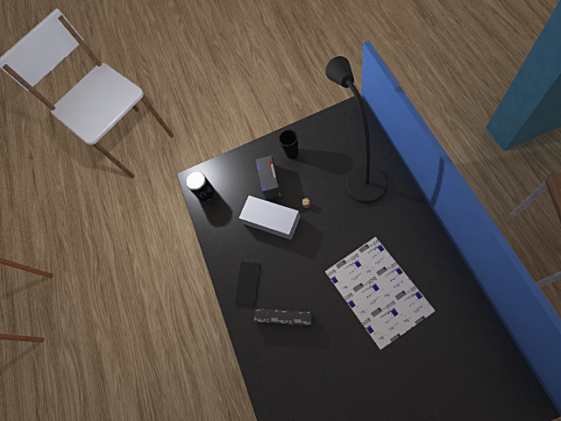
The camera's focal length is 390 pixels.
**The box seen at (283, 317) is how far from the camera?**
124 centimeters

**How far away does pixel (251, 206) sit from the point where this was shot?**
138 centimeters

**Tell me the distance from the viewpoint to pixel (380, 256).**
130 centimeters

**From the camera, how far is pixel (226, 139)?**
258 centimeters

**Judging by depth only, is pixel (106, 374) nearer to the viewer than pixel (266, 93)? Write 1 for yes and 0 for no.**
1

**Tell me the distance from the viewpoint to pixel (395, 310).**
123 centimeters

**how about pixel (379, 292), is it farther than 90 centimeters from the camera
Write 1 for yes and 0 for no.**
1

